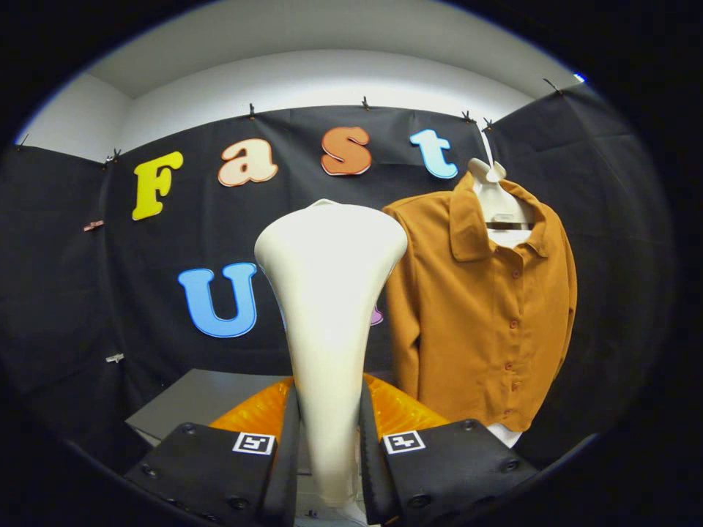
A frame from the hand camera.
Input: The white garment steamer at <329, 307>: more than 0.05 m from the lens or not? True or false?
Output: true
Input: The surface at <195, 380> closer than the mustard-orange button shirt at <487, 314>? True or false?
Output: false
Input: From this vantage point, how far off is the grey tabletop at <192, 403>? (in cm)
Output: About 33.9 cm.
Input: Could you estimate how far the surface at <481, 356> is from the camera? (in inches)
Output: Looks like 13.2 in.
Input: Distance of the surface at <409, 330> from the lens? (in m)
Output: It's 0.333 m away.
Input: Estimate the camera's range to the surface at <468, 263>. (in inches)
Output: It's roughly 13.6 in from the lens.
